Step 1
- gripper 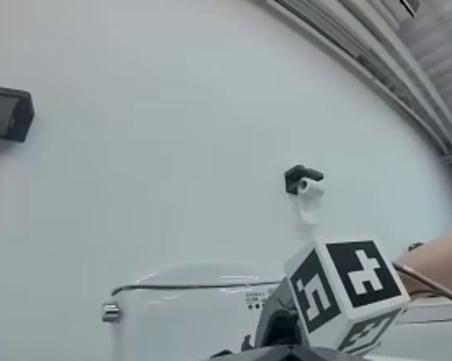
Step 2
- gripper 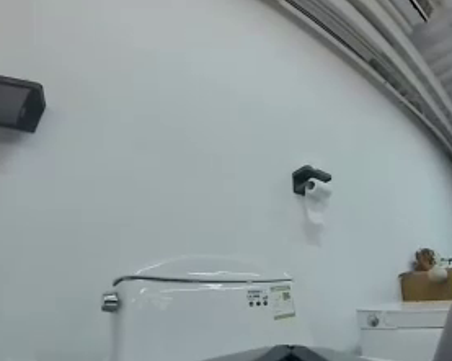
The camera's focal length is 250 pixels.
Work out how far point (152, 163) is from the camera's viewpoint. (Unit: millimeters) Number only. 835
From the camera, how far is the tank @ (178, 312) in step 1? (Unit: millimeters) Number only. 386
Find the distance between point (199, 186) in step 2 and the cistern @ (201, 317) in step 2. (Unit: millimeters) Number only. 528
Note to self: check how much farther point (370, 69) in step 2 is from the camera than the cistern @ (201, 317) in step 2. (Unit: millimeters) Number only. 1586
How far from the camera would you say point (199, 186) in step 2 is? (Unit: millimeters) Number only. 874
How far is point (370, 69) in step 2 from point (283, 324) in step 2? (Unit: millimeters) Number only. 2368
